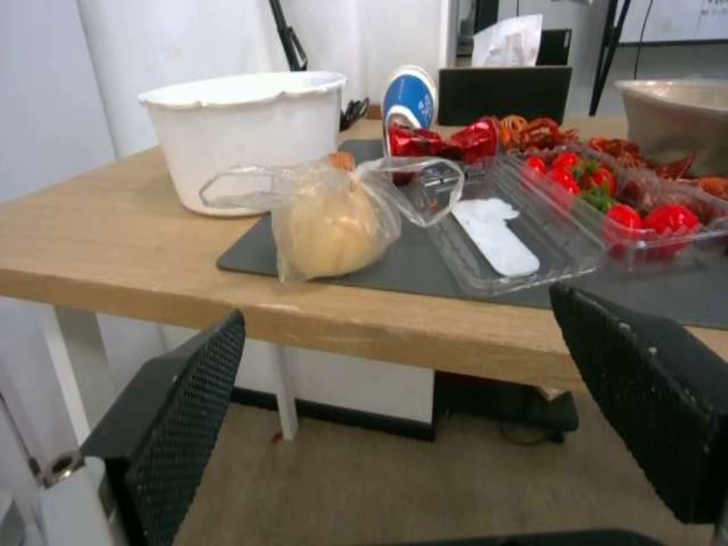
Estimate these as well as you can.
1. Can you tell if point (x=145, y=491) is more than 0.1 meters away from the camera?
no
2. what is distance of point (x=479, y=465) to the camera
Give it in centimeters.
The distance between the lens and point (x=479, y=465) is 111.7 centimeters.
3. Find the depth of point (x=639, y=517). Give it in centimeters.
Looking through the camera, point (x=639, y=517) is about 99.6 centimeters away.
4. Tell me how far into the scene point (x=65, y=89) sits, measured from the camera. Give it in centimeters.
The range from the camera to point (x=65, y=89) is 90.1 centimeters.
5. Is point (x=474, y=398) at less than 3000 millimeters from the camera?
yes
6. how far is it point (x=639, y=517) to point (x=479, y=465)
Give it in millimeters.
Point (x=479, y=465) lies at a distance from point (x=639, y=517) of about 418 millimeters.
